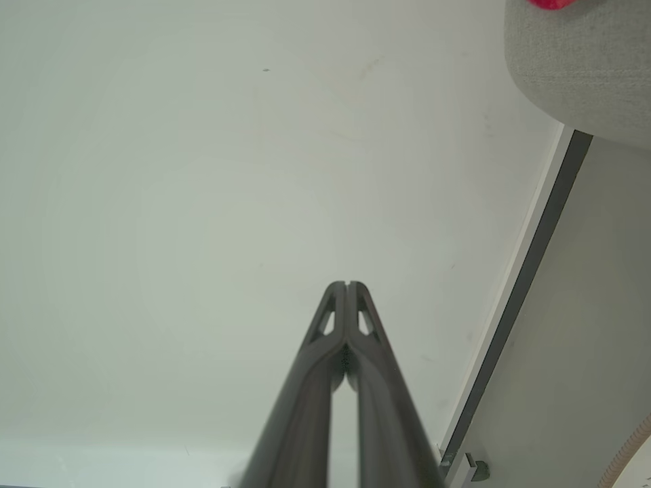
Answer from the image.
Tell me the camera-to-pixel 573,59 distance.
approx. 9.0 inches

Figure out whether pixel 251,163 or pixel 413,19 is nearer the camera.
pixel 413,19

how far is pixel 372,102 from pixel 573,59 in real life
approx. 14.4 inches

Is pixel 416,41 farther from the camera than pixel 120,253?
no

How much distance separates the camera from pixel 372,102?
approx. 22.3 inches

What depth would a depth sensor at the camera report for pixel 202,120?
approx. 22.8 inches

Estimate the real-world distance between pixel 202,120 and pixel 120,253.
approx. 12.5 inches

